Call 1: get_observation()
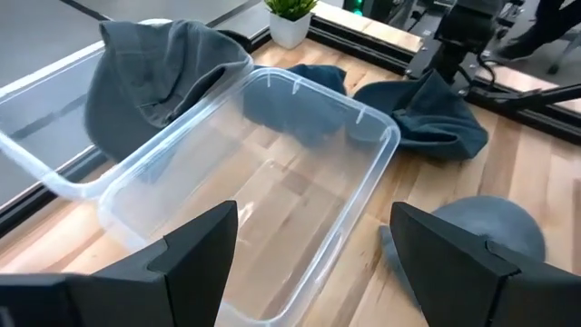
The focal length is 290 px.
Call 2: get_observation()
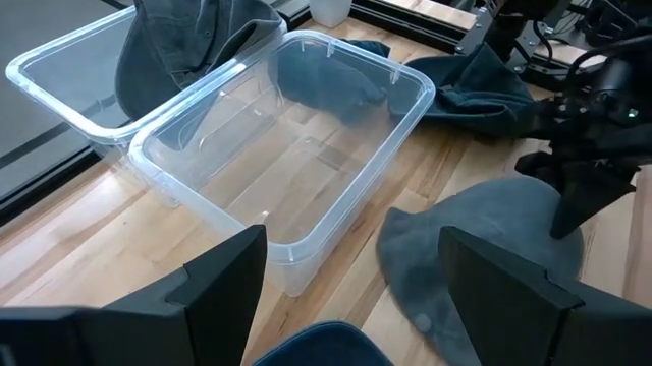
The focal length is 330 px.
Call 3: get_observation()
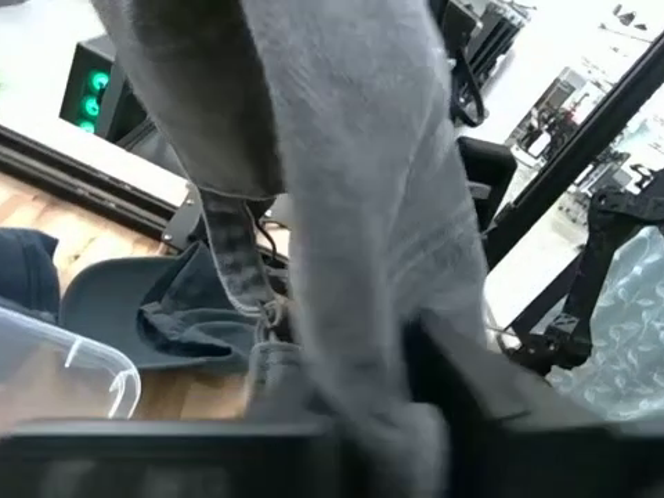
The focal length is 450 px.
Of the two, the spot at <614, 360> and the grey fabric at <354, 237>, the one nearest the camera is the grey fabric at <354, 237>.
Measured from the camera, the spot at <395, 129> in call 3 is 8.9 cm away.
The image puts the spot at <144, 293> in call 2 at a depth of 6.2 cm.
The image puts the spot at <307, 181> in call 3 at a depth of 8.0 cm.
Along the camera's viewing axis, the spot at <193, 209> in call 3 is 68.3 cm out.
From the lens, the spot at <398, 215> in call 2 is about 41.1 cm away.
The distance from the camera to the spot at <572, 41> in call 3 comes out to 457.9 cm.
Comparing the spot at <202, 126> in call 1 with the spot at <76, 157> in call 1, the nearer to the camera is the spot at <202, 126> in call 1.
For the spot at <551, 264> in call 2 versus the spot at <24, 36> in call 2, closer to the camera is the spot at <551, 264> in call 2.
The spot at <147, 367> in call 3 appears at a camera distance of 43.2 cm.
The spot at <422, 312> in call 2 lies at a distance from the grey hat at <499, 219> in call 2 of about 13.0 cm.
